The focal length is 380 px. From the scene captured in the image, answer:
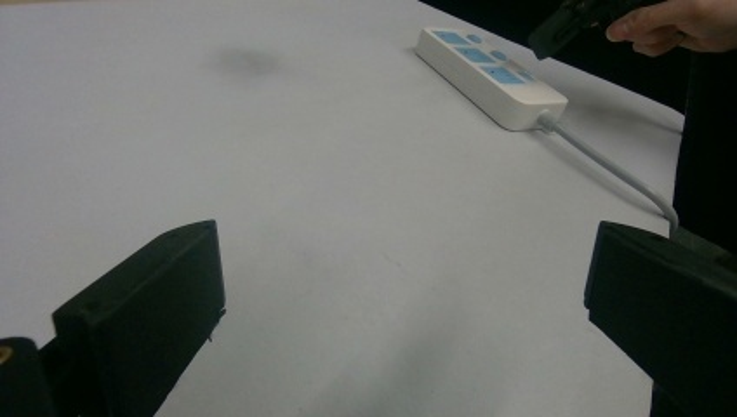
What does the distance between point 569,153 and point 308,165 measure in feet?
0.771

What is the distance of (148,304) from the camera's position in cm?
6.3

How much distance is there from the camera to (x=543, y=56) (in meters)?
0.347

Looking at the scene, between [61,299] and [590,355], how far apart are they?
0.235 m

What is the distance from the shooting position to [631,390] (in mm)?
175

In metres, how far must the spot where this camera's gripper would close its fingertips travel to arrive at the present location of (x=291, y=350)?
0.076

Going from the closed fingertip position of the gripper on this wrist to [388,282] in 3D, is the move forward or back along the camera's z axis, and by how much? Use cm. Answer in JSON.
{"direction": "forward", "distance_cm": 7.5}

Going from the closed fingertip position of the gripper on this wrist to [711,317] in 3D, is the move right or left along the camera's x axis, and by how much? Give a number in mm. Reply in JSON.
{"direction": "right", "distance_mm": 45}

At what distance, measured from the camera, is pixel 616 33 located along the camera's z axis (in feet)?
1.112

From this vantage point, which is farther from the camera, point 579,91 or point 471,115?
point 579,91

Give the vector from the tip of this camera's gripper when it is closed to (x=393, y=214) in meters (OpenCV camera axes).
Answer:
(0.005, -0.004, 0.111)

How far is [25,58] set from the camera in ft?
0.841

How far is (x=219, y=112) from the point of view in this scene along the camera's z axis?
261 mm

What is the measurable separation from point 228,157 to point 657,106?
52.9cm

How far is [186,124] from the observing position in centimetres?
24.3

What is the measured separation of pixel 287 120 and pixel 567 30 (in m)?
0.263

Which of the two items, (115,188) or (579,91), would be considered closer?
(115,188)

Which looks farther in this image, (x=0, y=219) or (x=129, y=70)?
(x=129, y=70)

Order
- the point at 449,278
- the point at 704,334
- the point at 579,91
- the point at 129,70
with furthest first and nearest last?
1. the point at 579,91
2. the point at 129,70
3. the point at 449,278
4. the point at 704,334

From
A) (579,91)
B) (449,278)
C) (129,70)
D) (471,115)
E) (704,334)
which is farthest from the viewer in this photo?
(579,91)

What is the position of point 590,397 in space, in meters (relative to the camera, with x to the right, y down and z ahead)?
(0.099, 0.084, 0.168)

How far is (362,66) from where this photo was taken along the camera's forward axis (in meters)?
0.366

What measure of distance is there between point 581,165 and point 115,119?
351mm

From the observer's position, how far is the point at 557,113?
34.9cm

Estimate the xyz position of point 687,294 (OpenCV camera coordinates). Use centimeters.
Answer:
(5.3, 1.4, 6.2)

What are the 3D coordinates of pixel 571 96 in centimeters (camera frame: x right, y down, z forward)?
(23.4, -13.0, 43.5)

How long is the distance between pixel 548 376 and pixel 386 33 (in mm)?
400
